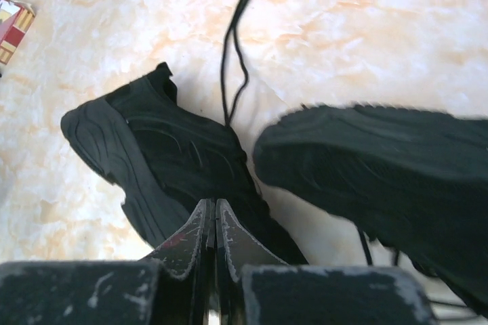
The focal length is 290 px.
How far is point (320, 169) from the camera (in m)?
0.167
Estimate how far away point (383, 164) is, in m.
0.151
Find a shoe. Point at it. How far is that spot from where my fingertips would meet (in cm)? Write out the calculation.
Where the fingertips would meet: at (214, 205), depth ≈ 14.9 cm
Shoe: at (400, 169), depth ≈ 14.8 cm
Ahead = object depth − fingertip depth = 14.8 − 14.9 = -0.1 cm
Right of the fingertips ≈ 9.5 cm
Down from the fingertips ≈ -1.8 cm
Total distance = √(ahead² + right² + down²) = √((-0.1)² + 9.5² + (-1.8)²) = 9.7 cm
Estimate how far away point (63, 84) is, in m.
0.398
